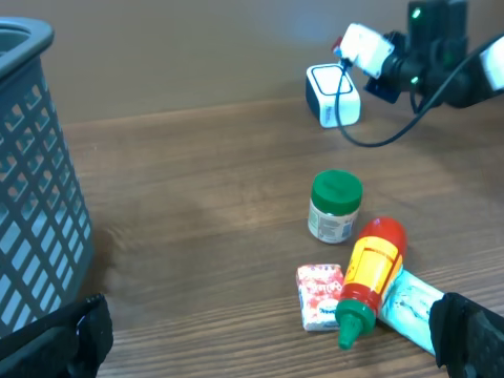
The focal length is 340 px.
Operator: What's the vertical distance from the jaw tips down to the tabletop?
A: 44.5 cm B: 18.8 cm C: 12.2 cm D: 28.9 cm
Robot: D
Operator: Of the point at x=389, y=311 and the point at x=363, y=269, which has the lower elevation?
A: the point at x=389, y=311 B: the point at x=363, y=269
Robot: A
